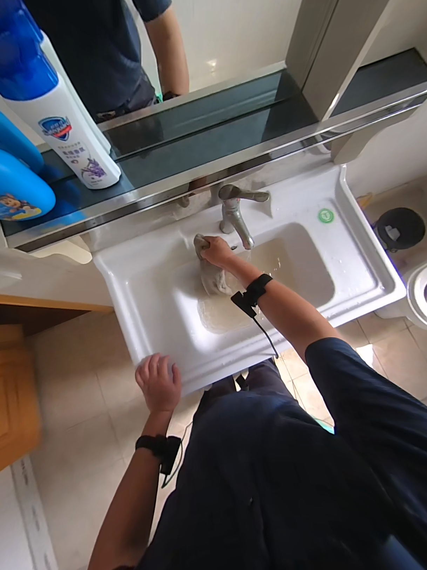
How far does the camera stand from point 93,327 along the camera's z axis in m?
1.411

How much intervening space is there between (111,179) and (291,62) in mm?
361

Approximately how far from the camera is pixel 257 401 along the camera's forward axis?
43.4cm

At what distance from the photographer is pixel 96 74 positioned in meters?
0.589

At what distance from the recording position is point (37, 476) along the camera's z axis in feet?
3.920

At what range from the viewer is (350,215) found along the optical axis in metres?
0.637

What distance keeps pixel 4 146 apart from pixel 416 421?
57.6cm

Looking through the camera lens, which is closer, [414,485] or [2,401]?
[414,485]

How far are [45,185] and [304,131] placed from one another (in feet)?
1.342

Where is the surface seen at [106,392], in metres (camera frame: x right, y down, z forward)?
(-0.713, 0.720, 1.349)

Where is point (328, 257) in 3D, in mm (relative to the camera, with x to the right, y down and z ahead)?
(367, -88, 644)

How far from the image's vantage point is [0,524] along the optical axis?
98.9cm

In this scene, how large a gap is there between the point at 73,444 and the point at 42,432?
0.665ft

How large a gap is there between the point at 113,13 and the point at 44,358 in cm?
164.4

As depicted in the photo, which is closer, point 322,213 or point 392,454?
point 392,454

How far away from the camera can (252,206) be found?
0.630 meters

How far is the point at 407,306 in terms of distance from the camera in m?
1.068

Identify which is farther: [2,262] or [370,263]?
[370,263]

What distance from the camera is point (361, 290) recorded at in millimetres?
617

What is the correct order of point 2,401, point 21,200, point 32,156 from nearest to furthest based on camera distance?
1. point 21,200
2. point 32,156
3. point 2,401

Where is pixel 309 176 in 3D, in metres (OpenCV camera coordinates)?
(0.291, -0.328, 0.612)

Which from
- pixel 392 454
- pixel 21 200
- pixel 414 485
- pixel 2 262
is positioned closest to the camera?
pixel 414 485

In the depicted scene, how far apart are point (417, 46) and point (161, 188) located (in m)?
0.509
